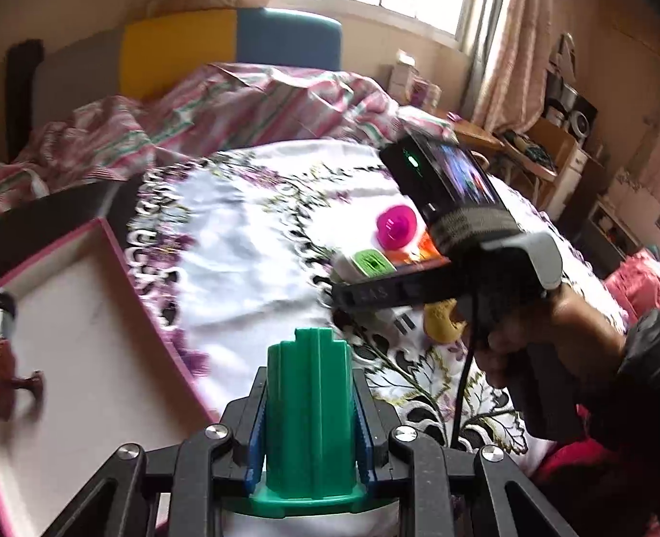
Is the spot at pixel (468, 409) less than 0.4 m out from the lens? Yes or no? Yes.
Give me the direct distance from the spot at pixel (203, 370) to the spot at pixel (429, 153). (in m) 0.206 m.
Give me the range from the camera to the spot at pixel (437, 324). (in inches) 9.5 in.
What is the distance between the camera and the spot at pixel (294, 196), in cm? 39.8 cm.
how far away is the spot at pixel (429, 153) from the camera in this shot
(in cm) 15.4 cm.
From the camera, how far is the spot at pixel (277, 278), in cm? 27.8 cm.
